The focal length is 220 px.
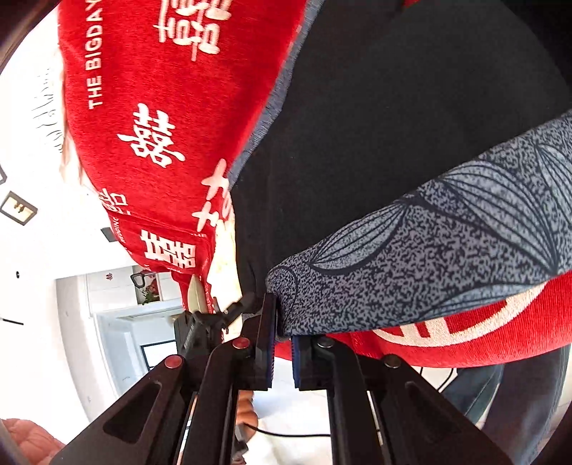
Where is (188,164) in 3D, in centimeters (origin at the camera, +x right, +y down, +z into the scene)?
(-25.3, -21.7, 53.6)

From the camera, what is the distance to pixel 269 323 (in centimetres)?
9.3

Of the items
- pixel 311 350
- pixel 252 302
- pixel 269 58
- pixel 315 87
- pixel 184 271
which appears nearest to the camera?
pixel 311 350

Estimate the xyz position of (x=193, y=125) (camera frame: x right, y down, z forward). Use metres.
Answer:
(-0.200, -0.273, 0.422)

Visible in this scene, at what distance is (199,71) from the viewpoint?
304 millimetres

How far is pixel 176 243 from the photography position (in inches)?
42.76

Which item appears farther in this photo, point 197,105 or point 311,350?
point 197,105

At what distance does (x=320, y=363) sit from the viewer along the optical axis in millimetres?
75

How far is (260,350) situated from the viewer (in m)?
0.076

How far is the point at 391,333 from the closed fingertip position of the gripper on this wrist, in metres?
0.124

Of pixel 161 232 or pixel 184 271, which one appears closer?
pixel 161 232

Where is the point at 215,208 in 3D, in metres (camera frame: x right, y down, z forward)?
(-0.237, -0.128, 0.757)

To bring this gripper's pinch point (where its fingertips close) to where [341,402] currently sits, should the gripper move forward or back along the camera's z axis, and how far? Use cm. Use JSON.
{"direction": "back", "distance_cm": 8.1}

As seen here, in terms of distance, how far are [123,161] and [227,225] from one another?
403mm

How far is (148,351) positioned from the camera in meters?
3.958

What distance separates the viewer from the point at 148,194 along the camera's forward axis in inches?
26.03

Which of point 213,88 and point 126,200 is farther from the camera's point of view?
point 126,200

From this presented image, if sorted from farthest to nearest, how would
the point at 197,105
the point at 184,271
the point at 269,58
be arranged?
the point at 184,271
the point at 197,105
the point at 269,58

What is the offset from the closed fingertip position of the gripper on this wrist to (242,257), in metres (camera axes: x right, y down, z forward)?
(-0.075, -0.011, 0.281)

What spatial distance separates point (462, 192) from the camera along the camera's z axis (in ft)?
0.199

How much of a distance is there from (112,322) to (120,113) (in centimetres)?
447.0

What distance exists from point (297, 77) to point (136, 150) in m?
0.508

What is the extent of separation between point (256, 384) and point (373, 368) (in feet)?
0.138

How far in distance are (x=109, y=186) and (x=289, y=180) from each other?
728mm

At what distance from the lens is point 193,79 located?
12.62 inches

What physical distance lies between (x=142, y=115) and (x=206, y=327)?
50.6cm

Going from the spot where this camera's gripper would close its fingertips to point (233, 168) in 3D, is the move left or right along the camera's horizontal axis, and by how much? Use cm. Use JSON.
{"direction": "left", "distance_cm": 10.6}
